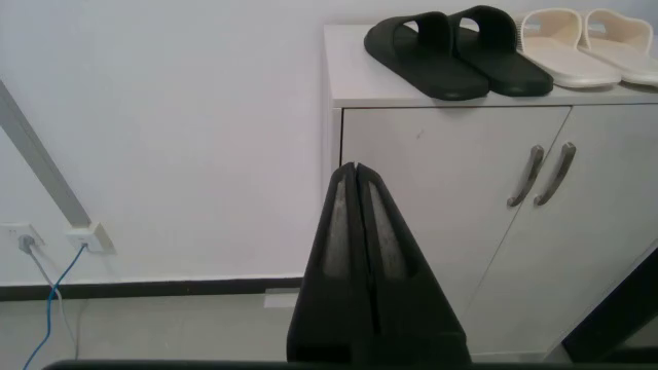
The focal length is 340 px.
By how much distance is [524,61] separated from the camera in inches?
15.54

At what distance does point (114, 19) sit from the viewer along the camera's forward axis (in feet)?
1.785

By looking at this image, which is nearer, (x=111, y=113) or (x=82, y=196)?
(x=111, y=113)

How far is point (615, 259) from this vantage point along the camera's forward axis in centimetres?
57.5

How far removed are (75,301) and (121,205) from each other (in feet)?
1.493

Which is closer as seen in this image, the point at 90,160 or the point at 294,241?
the point at 90,160

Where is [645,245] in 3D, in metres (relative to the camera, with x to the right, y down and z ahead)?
(0.536, 0.094, 0.554)

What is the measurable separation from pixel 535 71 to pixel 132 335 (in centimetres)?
110.8

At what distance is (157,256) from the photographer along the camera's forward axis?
0.918 metres

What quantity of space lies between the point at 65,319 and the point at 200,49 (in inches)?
35.59

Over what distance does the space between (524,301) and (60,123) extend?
97.4cm

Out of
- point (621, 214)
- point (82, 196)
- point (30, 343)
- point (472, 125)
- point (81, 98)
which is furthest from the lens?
point (30, 343)

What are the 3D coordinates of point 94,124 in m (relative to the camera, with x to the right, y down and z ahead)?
(-0.457, -0.126, 0.657)

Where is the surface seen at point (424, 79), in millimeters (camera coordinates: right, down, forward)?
(103, -114, 350)

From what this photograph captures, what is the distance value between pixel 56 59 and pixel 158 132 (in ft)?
0.645

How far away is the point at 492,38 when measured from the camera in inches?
17.09

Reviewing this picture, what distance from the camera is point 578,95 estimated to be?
14.48 inches

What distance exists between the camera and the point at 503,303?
2.129 feet

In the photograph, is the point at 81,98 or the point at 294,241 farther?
the point at 294,241

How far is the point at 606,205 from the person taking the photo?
1.585 feet

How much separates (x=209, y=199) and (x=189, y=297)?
0.405m

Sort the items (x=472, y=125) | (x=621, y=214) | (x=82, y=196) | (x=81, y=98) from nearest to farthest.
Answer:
(x=472, y=125) < (x=621, y=214) < (x=81, y=98) < (x=82, y=196)

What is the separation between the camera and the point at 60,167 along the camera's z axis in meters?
0.714
